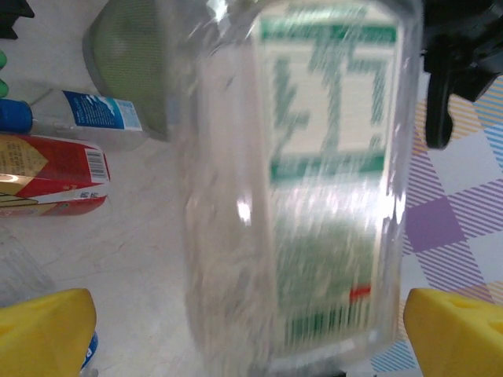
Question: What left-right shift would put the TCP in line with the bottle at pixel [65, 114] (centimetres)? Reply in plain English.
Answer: The left/right displacement of the bottle at pixel [65, 114] relative to the tool tip is 17.6 cm left.

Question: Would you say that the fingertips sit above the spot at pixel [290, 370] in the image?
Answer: Yes.

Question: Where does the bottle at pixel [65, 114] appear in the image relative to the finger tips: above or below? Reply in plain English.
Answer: The bottle at pixel [65, 114] appears above the finger tips in the image.

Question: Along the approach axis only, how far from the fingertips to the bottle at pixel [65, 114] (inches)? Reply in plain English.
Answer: The approach-axis offset between the TCP and the bottle at pixel [65, 114] is 9.1 in.

